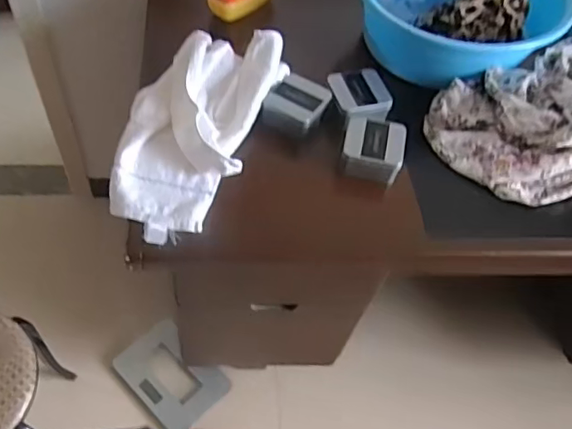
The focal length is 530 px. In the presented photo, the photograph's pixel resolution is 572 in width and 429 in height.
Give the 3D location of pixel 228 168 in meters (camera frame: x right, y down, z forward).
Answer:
(-0.091, -0.066, 0.795)

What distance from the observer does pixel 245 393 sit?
54.96 inches

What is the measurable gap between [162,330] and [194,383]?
0.582 feet

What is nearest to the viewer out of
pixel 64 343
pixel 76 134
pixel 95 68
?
pixel 95 68

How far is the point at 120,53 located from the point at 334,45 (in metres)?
0.558

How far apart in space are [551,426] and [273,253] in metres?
1.166

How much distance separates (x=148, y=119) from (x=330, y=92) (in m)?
0.300

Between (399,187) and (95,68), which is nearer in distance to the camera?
(399,187)

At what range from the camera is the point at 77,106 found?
1433 mm

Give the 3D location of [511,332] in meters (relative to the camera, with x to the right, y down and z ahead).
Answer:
(0.642, 0.352, 1.666)

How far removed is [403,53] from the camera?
994 millimetres

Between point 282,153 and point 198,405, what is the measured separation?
796mm

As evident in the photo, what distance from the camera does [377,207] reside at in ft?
2.913

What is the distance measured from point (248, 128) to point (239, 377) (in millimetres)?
826

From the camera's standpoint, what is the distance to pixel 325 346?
3.898 feet

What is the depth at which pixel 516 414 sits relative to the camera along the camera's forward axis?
1692 millimetres

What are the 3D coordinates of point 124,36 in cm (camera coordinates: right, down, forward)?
(-40.3, -43.1, 128.7)

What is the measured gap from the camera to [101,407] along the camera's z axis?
4.277 feet

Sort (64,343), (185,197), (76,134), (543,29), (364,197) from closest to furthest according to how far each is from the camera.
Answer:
(185,197)
(364,197)
(543,29)
(76,134)
(64,343)

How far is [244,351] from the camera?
3.953 feet

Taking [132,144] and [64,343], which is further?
[64,343]

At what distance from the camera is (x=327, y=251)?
96.2 centimetres

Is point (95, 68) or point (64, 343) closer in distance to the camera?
point (95, 68)
